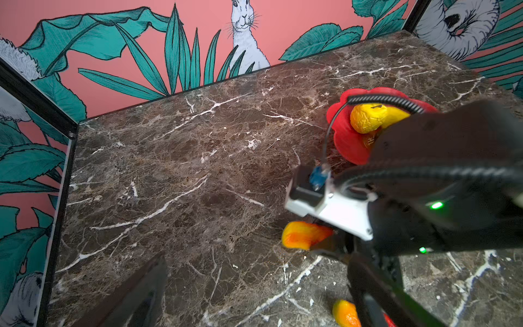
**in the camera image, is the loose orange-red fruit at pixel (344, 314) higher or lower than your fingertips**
The loose orange-red fruit at pixel (344, 314) is lower in the camera image.

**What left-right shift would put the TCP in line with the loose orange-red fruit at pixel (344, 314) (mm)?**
It's 118 mm to the right.

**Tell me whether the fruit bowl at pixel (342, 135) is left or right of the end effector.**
Right, judging by the image.

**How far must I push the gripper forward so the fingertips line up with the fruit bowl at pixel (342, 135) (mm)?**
About 306 mm.

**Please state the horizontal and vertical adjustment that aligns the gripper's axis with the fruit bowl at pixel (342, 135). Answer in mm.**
Go 185 mm to the right and 46 mm down.

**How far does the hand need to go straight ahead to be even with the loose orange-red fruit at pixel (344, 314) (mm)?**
Approx. 71 mm.

